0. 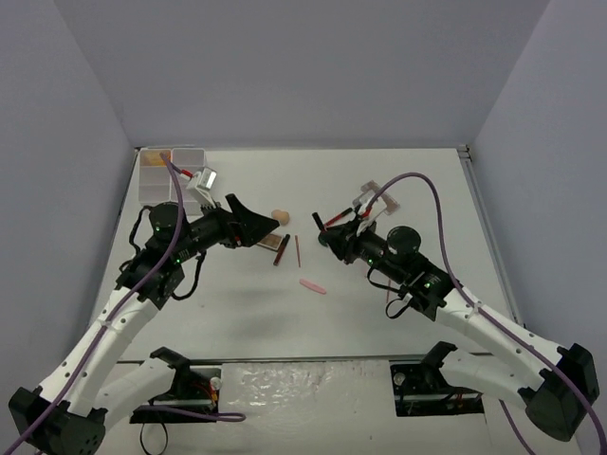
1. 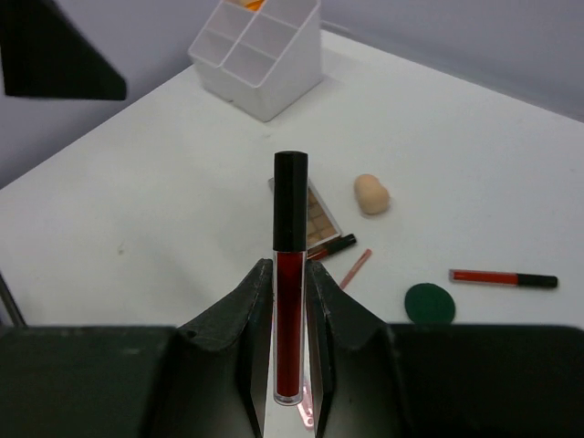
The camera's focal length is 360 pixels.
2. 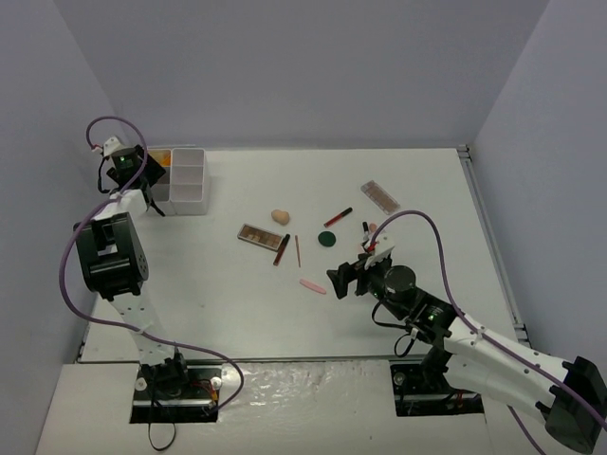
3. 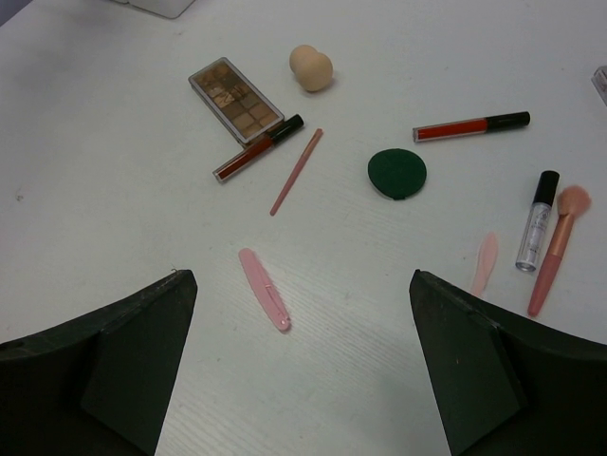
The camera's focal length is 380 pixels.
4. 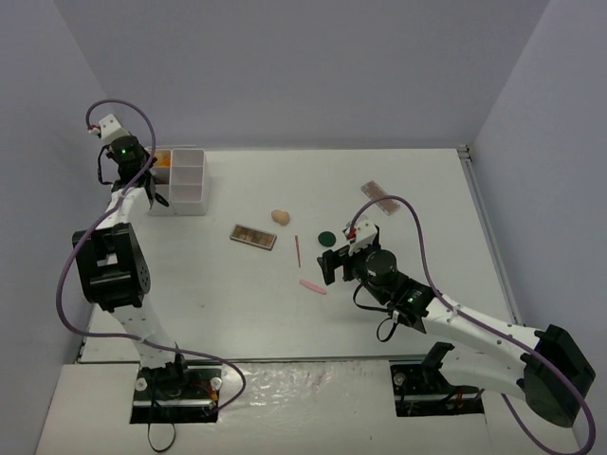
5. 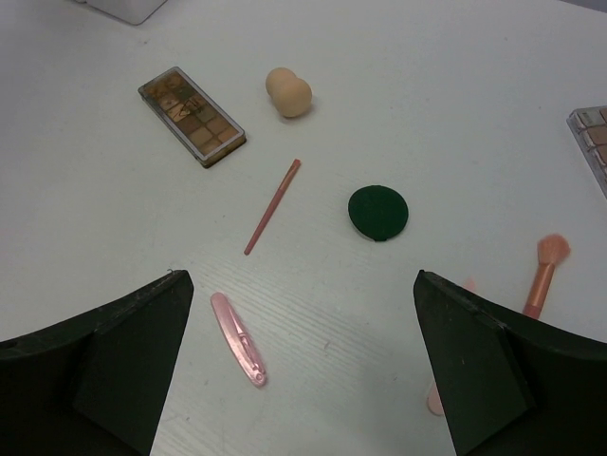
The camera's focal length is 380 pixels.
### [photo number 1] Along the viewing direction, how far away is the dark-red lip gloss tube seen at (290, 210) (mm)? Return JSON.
{"value_mm": 136}

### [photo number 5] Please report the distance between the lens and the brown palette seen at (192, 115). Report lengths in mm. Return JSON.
{"value_mm": 379}

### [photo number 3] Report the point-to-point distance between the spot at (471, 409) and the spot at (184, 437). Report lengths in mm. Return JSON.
{"value_mm": 241}

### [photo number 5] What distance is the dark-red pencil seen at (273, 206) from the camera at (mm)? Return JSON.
{"value_mm": 333}

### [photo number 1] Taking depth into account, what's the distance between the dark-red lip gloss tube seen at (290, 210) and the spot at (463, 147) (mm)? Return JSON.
{"value_mm": 441}

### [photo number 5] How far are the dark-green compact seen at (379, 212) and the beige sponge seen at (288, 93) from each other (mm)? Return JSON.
{"value_mm": 141}

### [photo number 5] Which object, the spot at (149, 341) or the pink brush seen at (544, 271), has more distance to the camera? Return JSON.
{"value": "pink brush seen at (544, 271)"}

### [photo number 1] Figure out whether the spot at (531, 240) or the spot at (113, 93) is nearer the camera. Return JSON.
{"value": "spot at (113, 93)"}

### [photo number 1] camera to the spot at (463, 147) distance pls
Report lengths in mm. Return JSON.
{"value_mm": 493}

